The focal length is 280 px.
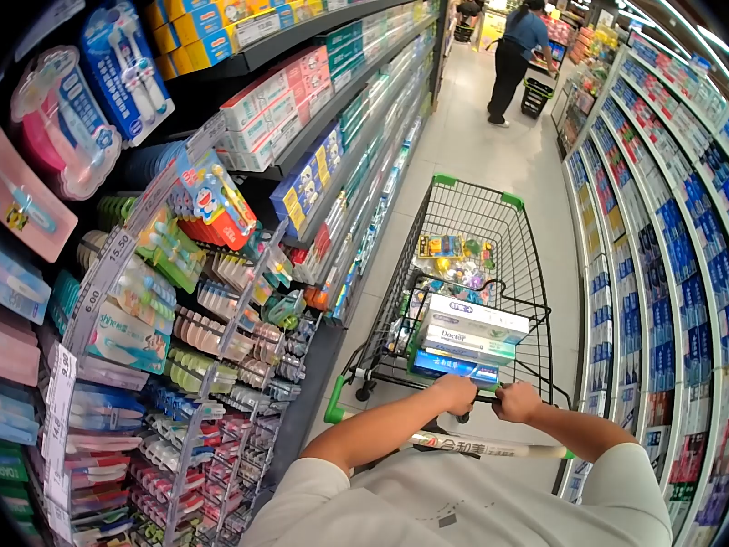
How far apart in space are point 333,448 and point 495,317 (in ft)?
1.446

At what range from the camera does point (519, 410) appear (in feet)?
1.428

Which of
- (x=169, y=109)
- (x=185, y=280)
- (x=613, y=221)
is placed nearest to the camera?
(x=169, y=109)

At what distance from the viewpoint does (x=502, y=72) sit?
5.592ft

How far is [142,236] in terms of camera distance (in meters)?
0.303

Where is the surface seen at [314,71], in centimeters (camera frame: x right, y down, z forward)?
(-10.7, -42.5, 46.6)

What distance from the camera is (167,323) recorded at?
38.0cm

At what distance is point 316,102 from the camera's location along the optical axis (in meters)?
0.514

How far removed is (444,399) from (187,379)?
19.44 inches

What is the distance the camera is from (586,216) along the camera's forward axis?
1.530 metres

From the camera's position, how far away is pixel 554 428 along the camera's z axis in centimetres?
33.8

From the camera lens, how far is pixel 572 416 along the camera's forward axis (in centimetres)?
30.8

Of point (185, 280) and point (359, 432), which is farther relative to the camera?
point (185, 280)

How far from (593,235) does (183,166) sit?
2.106m

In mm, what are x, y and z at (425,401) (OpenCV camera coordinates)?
(101, 212, 421)

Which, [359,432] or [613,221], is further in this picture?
[613,221]

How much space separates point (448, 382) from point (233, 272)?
49.1 centimetres

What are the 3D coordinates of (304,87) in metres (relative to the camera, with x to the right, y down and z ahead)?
(-0.123, -0.376, 0.465)

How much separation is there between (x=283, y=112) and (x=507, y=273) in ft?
2.898

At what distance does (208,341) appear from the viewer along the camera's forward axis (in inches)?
19.64

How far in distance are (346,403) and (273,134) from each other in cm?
117.4

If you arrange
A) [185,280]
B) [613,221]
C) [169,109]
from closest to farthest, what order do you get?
[169,109], [185,280], [613,221]
